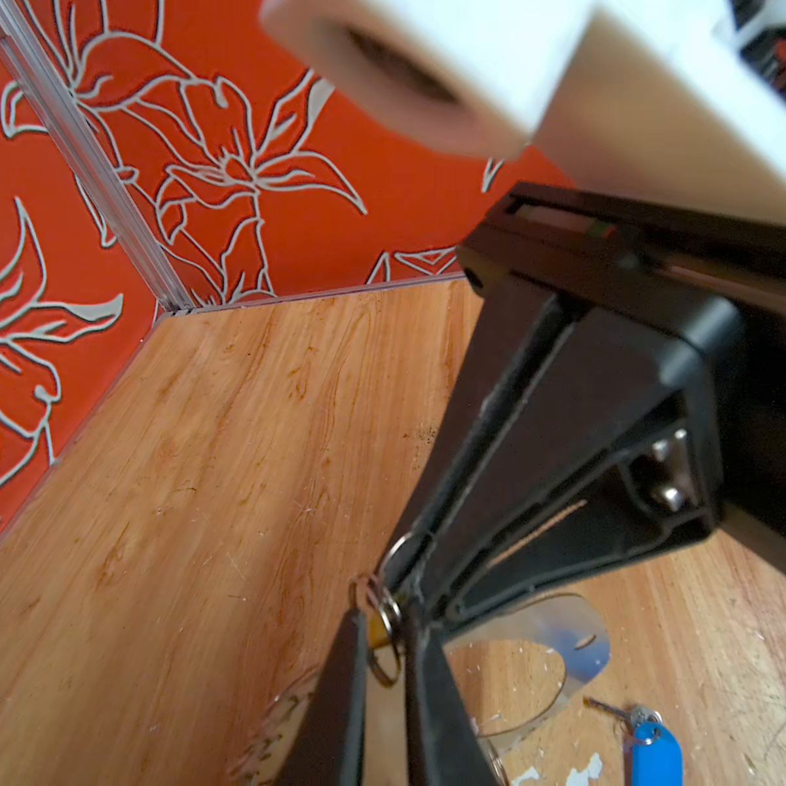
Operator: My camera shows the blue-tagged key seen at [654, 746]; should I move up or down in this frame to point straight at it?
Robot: Down
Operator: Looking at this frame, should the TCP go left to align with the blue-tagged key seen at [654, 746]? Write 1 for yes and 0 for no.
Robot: 0
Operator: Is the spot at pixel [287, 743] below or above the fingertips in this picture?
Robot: Below
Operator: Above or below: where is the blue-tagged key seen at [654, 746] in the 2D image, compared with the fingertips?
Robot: Below
